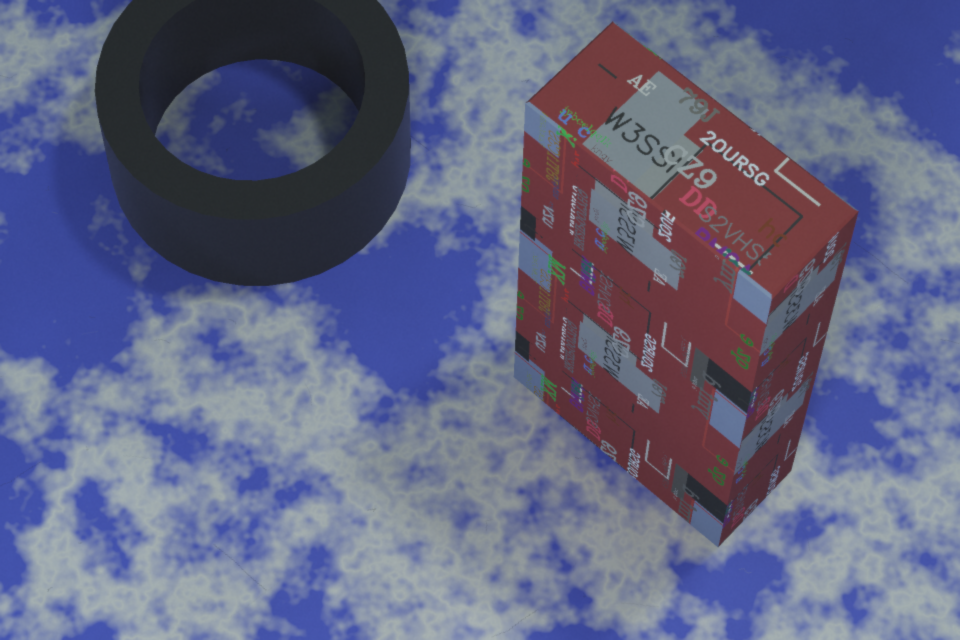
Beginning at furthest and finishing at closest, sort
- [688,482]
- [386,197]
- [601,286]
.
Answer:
[386,197] → [688,482] → [601,286]

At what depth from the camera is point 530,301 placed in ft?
3.03

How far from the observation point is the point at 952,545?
0.96 metres

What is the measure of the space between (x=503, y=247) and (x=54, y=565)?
18.9cm

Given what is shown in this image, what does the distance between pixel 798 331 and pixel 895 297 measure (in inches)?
6.40

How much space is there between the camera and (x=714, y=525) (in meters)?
0.94

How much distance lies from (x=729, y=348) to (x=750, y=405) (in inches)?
1.09

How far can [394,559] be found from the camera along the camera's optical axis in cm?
95.5

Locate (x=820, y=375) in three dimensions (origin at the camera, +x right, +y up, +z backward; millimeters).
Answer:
(115, -19, -986)

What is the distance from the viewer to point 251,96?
1.03 metres

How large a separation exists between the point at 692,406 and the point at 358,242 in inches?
6.40

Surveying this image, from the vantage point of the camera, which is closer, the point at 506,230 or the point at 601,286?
the point at 601,286

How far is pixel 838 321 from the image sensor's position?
995mm

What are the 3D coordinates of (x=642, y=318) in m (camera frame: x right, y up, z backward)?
(0.048, 0.000, -0.868)

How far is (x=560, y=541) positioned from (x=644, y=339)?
0.11 metres

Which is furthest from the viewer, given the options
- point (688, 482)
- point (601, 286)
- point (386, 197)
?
point (386, 197)

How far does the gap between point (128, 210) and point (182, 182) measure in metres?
0.04

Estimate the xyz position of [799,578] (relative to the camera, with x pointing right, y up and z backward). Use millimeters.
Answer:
(104, -84, -953)

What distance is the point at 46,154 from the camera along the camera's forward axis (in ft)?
3.35

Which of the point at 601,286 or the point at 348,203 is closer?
the point at 601,286

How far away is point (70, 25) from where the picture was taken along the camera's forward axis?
1.04m

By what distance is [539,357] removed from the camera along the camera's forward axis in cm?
95.3
